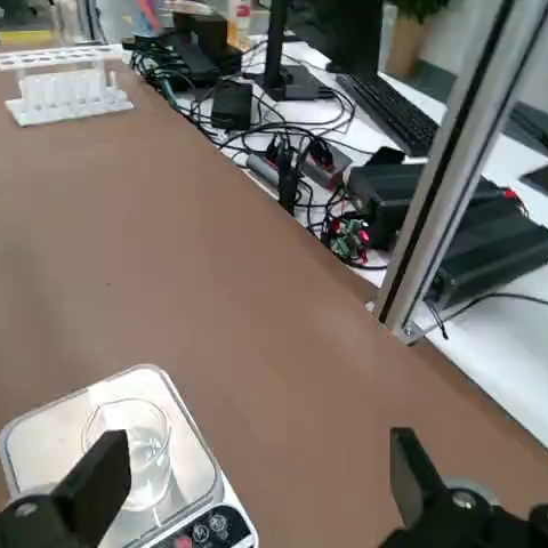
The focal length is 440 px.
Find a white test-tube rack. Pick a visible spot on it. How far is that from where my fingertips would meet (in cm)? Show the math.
Where the fingertips would meet: at (263, 430), depth ~ 15.6 cm
White test-tube rack: at (74, 94), depth ~ 85.4 cm
Ahead = object depth - fingertip depth = 85.4 - 15.6 = 69.8 cm
Right of the fingertips ~ -40.7 cm
Down from the fingertips ~ -40.8 cm
Total distance = sqrt(ahead**2 + right**2 + down**2) = sqrt(69.8**2 + (-40.7)**2 + (-40.8)**2) = 90.5 cm
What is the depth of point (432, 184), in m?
0.42
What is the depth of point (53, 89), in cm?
82.9
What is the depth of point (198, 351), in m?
0.49
